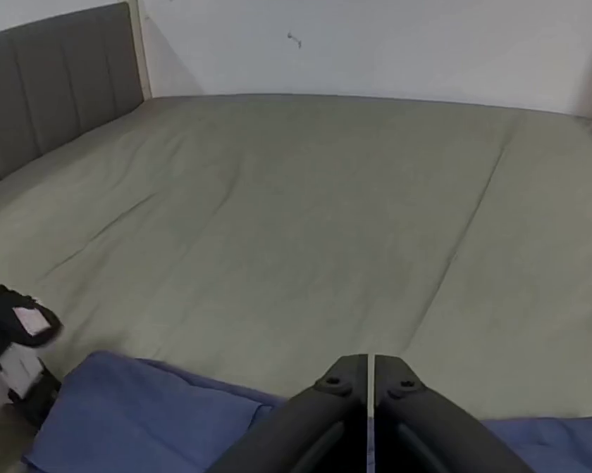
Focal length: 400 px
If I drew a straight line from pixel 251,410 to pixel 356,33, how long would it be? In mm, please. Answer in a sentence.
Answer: Measured point to point, pixel 251,410 and pixel 356,33 are 1013 mm apart.
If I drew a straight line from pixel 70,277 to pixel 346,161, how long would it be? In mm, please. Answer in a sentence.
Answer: Measured point to point, pixel 70,277 and pixel 346,161 are 492 mm apart.
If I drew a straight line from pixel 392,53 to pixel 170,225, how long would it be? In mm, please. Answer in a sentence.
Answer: Measured point to point, pixel 392,53 and pixel 170,225 are 786 mm apart.
